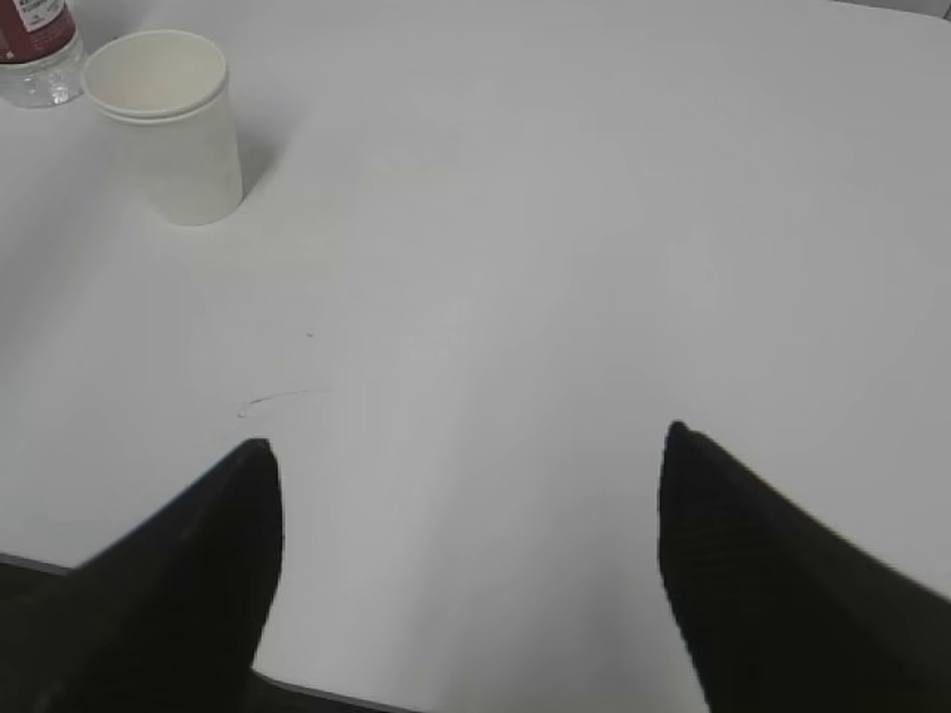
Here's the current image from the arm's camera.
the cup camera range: 15 inches
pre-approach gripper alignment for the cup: left by 6 inches; up by 1 inch
